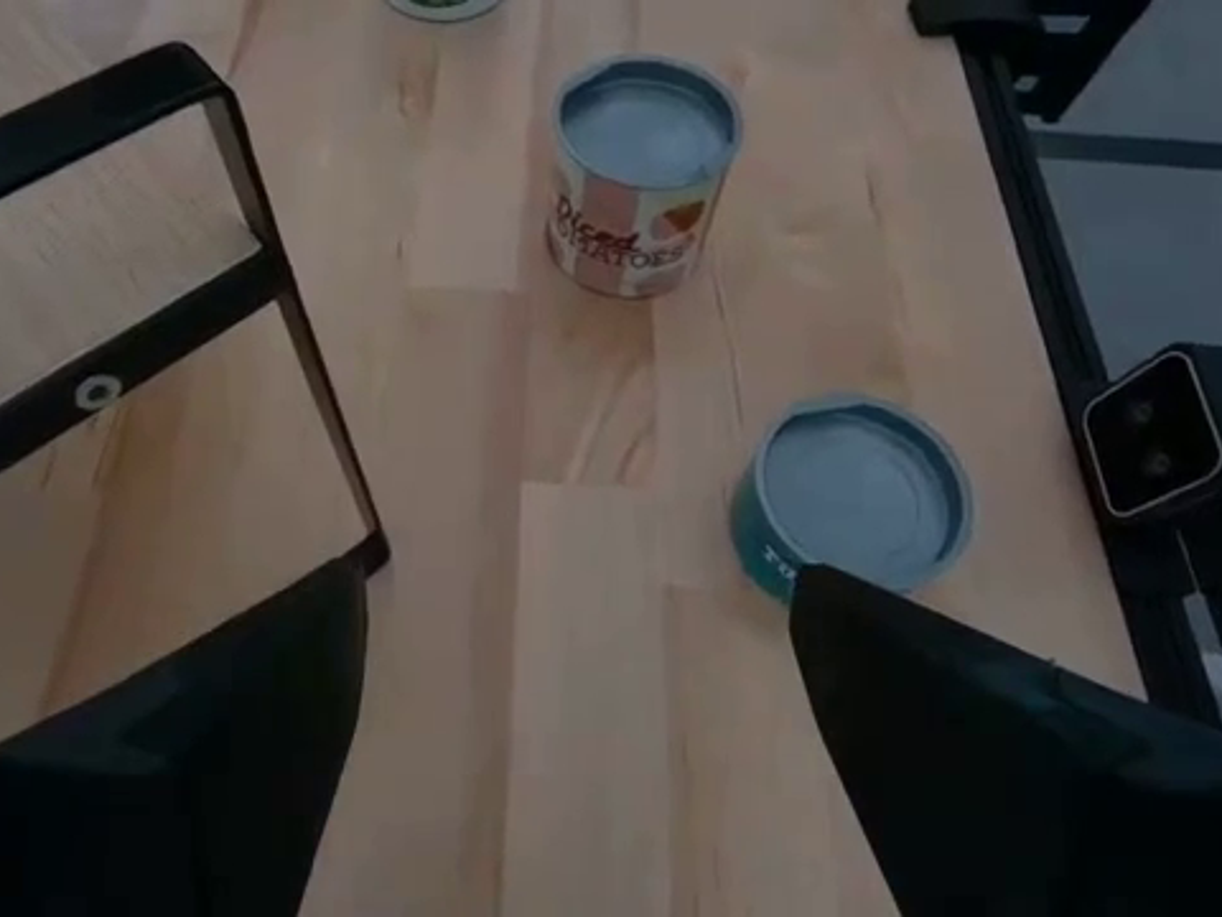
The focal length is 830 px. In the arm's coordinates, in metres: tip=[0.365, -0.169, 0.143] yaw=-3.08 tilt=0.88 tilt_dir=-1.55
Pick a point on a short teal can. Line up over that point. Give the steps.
Short teal can: pixel (854, 500)
Where the gripper would land: (535, 792)
Gap right in the image ≈ 0.094 m
Gap up in the image ≈ 0.077 m
Image right, in the arm's axes = (cos(yaw), sin(yaw)) = (cos(-3.08), sin(-3.08)) = (-0.998, -0.062)
Image up, in the arm's axes = (-sin(yaw), cos(yaw)) = (0.062, -0.998)
Move = gap right × image right + gap up × image up = 0.094 × (-0.998, -0.062) + 0.077 × (0.062, -0.998) = (-0.089, -0.083) m
New position = tip + move = (0.365, -0.169) + (-0.089, -0.083) = (0.276, -0.252) m
Distance to move = √((-0.089)² + (-0.083)²) = 0.122 m
Lined up to begin with (within 0.02 m)? 0.122 ≥ 0.02, so no
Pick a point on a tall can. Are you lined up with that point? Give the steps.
Tall can: pixel (650, 123)
Where the gripper would land: (535, 792)
Gap right in the image ≈ 0.037 m
Gap up in the image ≈ 0.206 m
Image right, in the arm's axes = (cos(yaw), sin(yaw)) = (cos(-3.08), sin(-3.08)) = (-0.998, -0.062)
Image up, in the arm's axes = (-sin(yaw), cos(yaw)) = (0.062, -0.998)
Move = gap right × image right + gap up × image up = 0.037 × (-0.998, -0.062) + 0.206 × (0.062, -0.998) = (-0.024, -0.208) m
New position = tip + move = (0.365, -0.169) + (-0.024, -0.208) = (0.341, -0.377) m
Distance to move = √((-0.024)² + (-0.208)²) = 0.209 m
Lined up (within 0.02 m)? 0.209 ≥ 0.02, so no
